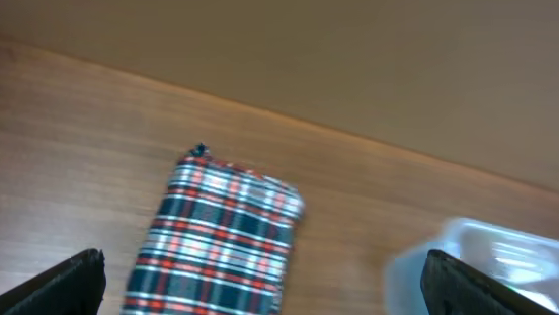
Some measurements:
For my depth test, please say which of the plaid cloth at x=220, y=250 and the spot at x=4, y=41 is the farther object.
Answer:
spot at x=4, y=41
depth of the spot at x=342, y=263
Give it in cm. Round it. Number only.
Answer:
42
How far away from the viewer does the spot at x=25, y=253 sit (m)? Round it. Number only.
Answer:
0.32
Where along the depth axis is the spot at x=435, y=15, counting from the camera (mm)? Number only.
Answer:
301
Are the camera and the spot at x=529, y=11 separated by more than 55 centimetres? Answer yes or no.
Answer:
no
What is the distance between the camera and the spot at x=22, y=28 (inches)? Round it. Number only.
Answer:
15
